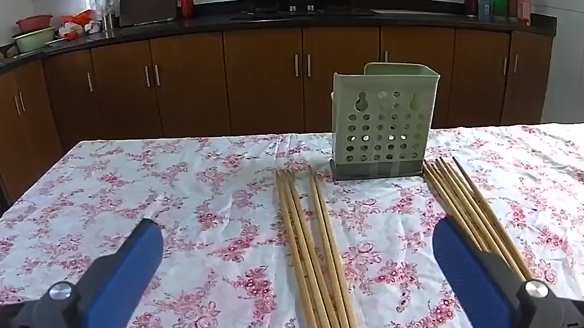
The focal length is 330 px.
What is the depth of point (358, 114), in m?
0.385
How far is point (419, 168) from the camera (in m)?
0.424
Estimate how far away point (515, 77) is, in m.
1.568
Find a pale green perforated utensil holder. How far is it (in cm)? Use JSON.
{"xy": [381, 125], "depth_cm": 39.4}
